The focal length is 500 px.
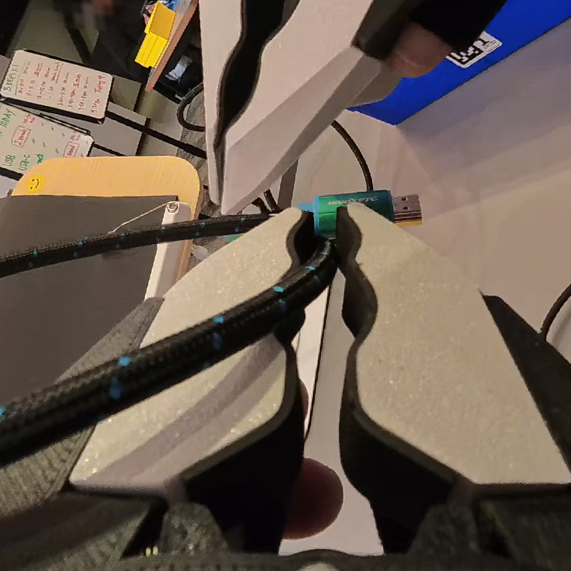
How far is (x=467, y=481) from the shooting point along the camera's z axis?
0.208ft

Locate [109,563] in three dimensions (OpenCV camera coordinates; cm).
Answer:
(-1.9, 3.0, 5.9)

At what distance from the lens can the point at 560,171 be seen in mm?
315

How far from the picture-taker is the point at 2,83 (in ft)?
5.482

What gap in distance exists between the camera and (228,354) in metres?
0.079

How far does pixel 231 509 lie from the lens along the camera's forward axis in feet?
0.239

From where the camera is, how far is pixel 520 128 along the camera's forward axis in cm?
35.5

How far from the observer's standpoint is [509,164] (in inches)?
14.01

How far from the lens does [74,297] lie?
522 millimetres

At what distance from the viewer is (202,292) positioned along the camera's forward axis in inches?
3.80
